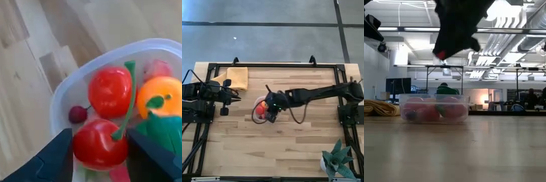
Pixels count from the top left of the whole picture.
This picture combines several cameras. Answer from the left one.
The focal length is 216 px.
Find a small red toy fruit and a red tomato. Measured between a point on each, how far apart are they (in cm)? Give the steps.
Small red toy fruit: at (93, 145), depth ≈ 9.6 cm
Red tomato: at (110, 90), depth ≈ 22.2 cm
Gap across the image ≈ 4.0 cm
Depth gap = 22.2 - 9.6 = 12.6 cm
Straight-line distance = √(gap across the image² + depth gap²) = √(4.0² + 12.6²) = 13.2 cm
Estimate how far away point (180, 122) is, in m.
0.179
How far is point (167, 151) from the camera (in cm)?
7.9
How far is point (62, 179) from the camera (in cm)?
7.1
